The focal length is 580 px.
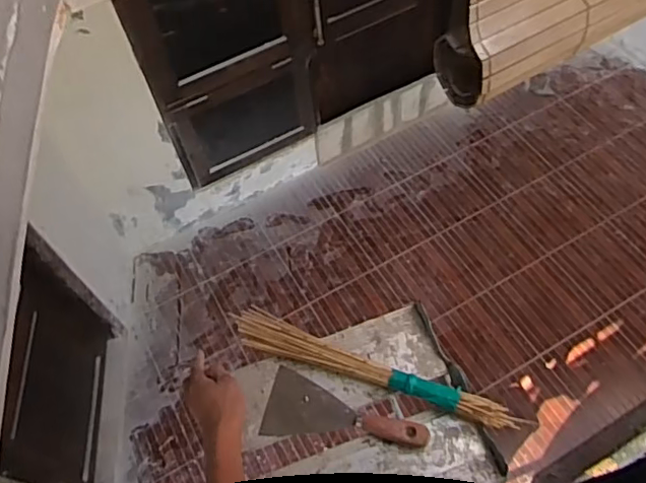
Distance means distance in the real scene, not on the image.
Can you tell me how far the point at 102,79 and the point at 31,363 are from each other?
47.83 inches

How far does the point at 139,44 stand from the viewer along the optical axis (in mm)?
2432

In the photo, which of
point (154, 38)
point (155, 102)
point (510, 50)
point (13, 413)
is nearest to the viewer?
point (510, 50)

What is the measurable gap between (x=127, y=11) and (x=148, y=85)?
1.275 ft

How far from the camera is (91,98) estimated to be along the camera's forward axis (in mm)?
2485

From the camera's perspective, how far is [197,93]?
9.193 ft

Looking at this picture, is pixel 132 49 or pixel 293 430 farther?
pixel 132 49

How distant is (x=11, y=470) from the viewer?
220.2 centimetres

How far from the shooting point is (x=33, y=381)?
7.710ft

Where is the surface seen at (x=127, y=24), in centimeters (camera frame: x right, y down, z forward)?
(-78.7, -87.2, 231.8)

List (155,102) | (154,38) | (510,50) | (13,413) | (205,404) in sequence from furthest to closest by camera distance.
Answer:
(155,102) > (154,38) > (13,413) > (510,50) > (205,404)

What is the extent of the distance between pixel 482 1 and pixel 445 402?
0.517m

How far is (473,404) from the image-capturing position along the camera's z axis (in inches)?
27.58

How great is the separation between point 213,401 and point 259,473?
0.101m

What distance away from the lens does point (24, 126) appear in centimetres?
28.4

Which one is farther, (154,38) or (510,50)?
(154,38)

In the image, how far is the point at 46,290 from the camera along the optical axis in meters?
2.424

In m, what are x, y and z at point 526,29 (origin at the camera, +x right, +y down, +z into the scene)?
(0.285, -0.296, 0.805)

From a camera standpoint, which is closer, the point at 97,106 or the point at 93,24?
the point at 93,24

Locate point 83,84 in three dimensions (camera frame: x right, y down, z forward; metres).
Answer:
(-0.997, -0.654, 2.401)

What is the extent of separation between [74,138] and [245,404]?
226.2 centimetres

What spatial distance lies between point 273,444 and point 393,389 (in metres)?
0.162

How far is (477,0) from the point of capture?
74.8cm
